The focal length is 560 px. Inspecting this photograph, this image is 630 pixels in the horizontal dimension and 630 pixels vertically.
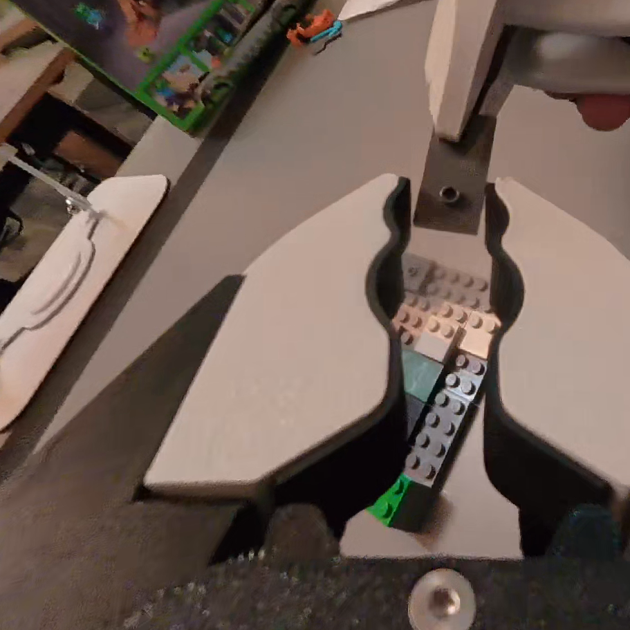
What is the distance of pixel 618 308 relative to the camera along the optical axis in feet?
0.26

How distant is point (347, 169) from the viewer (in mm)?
339

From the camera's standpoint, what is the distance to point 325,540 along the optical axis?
0.205ft

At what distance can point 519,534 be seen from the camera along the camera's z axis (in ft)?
0.59

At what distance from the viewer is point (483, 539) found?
7.42 inches

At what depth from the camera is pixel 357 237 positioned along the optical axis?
103 mm
